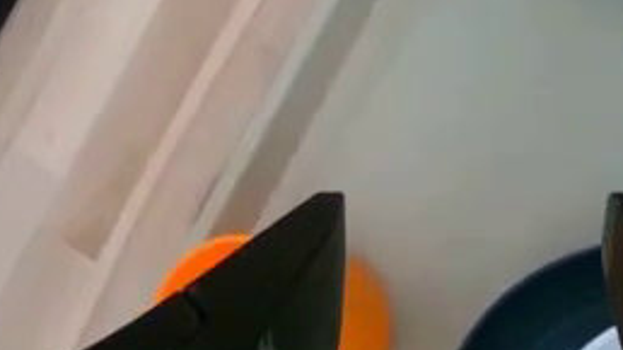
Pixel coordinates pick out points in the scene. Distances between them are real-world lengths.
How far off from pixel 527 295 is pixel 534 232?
0.124ft

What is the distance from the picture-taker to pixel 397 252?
40.0 cm

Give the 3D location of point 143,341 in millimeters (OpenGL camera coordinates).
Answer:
(-14, -14, -68)

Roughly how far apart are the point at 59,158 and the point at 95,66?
0.060 m

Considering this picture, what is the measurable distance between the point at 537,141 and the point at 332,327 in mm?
297

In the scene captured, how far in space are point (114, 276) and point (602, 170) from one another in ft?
0.908

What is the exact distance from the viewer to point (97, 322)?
0.468 meters

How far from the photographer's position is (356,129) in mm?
415

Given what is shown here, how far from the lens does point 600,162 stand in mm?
366

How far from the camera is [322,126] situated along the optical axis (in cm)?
42.2

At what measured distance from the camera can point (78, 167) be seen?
485mm

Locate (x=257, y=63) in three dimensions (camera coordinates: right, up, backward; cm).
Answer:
(-3.0, 6.4, -44.6)

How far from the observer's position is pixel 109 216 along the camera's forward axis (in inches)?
18.61

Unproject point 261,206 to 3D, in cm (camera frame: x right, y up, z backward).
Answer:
(-2.6, -1.6, -43.0)

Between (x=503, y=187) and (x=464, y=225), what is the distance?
0.027 metres

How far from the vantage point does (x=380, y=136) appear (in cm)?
40.9

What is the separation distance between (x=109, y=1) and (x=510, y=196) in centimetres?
27.5

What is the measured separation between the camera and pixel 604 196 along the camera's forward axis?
36.4cm
